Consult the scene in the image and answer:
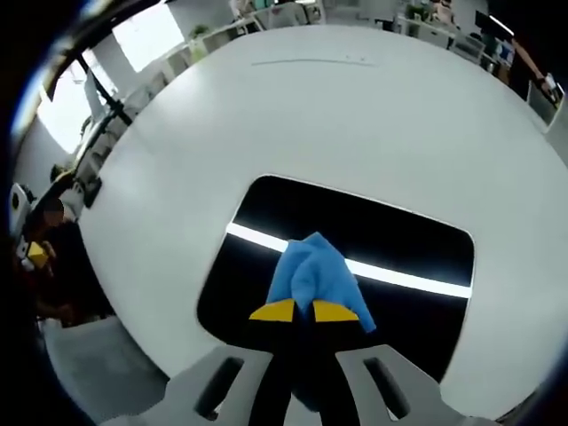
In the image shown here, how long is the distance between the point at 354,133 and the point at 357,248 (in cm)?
13.2

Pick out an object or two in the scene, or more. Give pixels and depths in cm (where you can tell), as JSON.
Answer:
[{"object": "mirror", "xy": [399, 235]}, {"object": "white table", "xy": [355, 115], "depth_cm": 20.4}, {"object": "blue cloth", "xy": [317, 280], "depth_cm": 11.4}]

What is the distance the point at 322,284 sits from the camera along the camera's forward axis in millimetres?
113

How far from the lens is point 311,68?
28.1cm

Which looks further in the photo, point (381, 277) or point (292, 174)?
point (292, 174)

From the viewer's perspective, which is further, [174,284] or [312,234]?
[174,284]

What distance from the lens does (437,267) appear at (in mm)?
119

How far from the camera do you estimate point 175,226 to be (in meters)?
0.186

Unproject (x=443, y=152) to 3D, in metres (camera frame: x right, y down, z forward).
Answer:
(0.180, -0.079, 0.163)

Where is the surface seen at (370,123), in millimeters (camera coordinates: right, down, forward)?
(93, -114, 195)

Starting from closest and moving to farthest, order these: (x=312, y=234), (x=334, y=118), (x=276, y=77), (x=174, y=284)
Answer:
(x=312, y=234) < (x=174, y=284) < (x=334, y=118) < (x=276, y=77)

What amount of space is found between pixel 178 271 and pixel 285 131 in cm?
19.9

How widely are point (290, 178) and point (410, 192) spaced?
0.384 ft

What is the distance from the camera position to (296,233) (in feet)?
0.506

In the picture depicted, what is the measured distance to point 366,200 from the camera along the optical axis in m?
0.154

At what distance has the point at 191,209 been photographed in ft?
0.624

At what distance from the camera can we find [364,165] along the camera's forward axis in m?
0.173

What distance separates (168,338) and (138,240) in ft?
0.454
